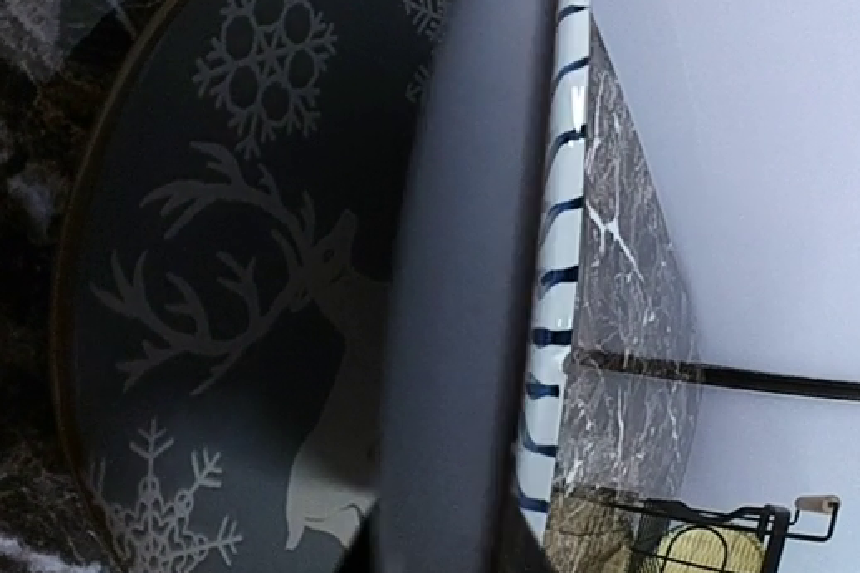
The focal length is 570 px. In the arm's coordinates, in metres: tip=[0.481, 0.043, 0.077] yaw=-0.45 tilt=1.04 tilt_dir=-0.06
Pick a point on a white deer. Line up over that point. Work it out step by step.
White deer: pixel (332, 474)
Where the gripper would land: (275, 450)
Offset right in the picture ≈ 0.016 m
Offset up in the picture ≈ -0.013 m
Picture right, in the arm's axes = (cos(yaw), sin(yaw)) = (cos(-0.45), sin(-0.45)) = (0.900, -0.435)
Picture up, in the arm's axes = (-sin(yaw), cos(yaw)) = (0.435, 0.900)
Move = offset right × picture right + offset up × picture up = 0.016 × (0.900, -0.435) + (-0.013) × (0.435, 0.900) = (0.009, -0.019) m
Target = tip + move = (0.481, 0.043) + (0.009, -0.019) = (0.490, 0.024) m
Length of the move = √(0.009² + (-0.019)²) = 0.021 m
Lined up to begin with (within 0.02 m)? 0.021 ≥ 0.02, so no
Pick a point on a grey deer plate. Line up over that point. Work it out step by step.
Grey deer plate: pixel (221, 291)
Where the gripper would land: (275, 450)
Offset right in the picture ≈ -0.008 m
Offset up in the picture ≈ 0.038 m
Picture right, in the arm's axes = (cos(yaw), sin(yaw)) = (cos(-0.45), sin(-0.45)) = (0.900, -0.435)
Picture up, in the arm's axes = (-sin(yaw), cos(yaw)) = (0.435, 0.900)
Move = offset right × picture right + offset up × picture up = -0.008 × (0.900, -0.435) + 0.038 × (0.435, 0.900) = (0.009, 0.038) m
Target = tip + move = (0.481, 0.043) + (0.009, 0.038) = (0.490, 0.081) m
Length of the move = √(0.009² + 0.038²) = 0.039 m
Lined up to begin with (within 0.02 m)? 0.039 ≥ 0.02, so no
